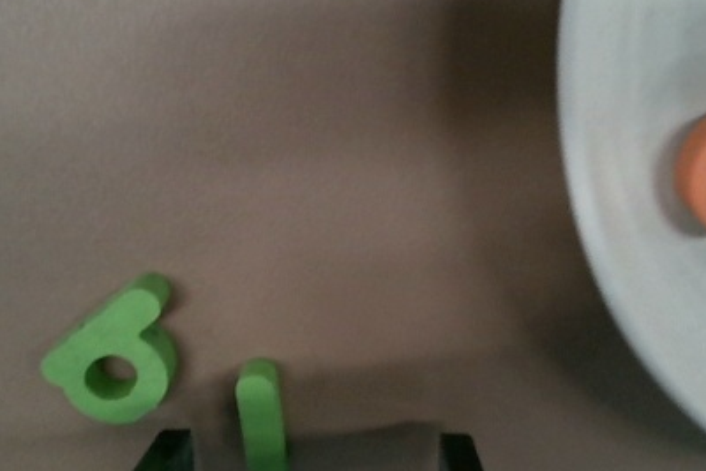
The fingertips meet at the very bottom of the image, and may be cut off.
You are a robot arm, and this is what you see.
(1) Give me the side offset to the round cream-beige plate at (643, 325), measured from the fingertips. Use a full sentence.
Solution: Centering the tool tip on the round cream-beige plate at (643, 325) calls for a sideways translation of 0.060 m right.
